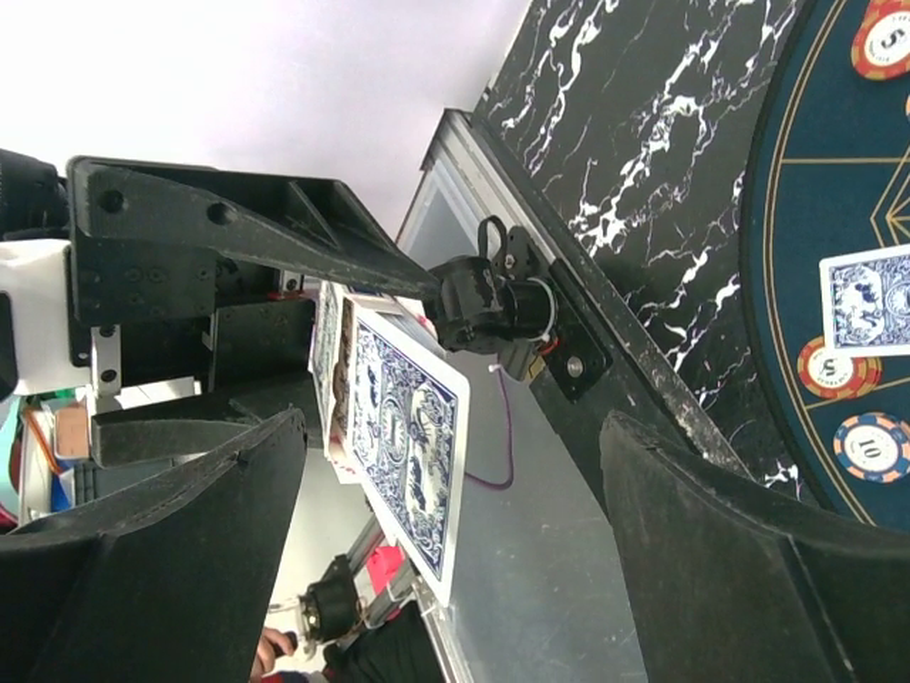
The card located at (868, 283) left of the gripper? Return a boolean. False
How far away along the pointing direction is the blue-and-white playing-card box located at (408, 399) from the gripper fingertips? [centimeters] 1cm
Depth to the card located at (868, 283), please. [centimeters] 34cm
